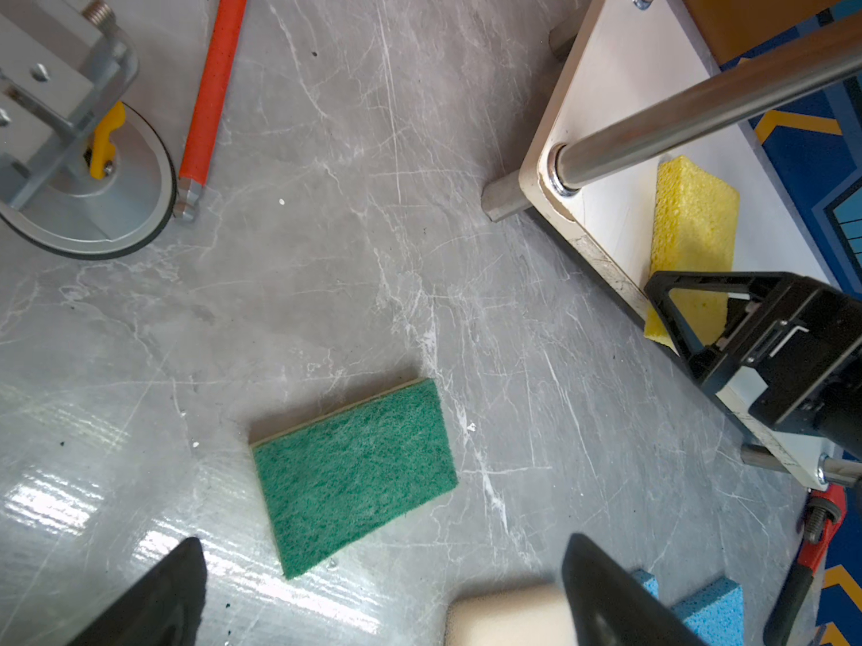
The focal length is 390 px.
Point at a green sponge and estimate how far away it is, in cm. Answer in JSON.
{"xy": [356, 470], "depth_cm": 21.6}
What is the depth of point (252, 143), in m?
0.213
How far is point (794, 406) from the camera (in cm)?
18.8
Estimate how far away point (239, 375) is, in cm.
20.8
